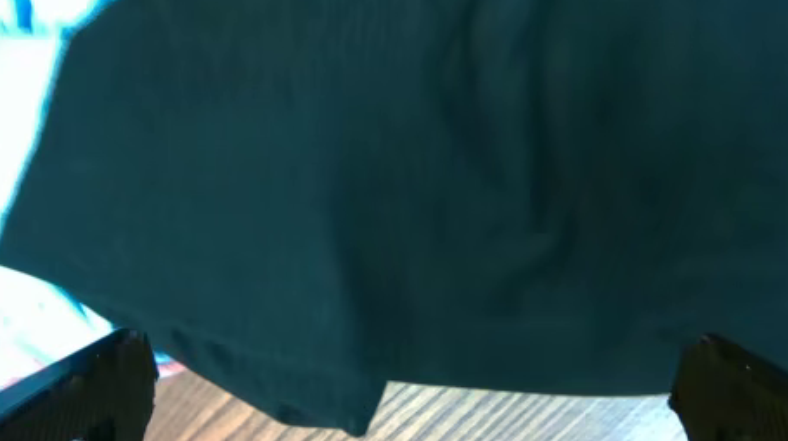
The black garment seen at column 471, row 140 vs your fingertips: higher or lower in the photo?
In the photo, the black garment seen at column 471, row 140 appears higher than the fingertips.

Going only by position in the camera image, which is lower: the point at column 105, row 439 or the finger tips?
The point at column 105, row 439 is lower in the camera image.

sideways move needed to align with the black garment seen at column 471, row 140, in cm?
From here, 1.7 centimetres to the right.

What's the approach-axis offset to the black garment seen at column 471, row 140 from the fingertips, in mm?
82 millimetres forward.

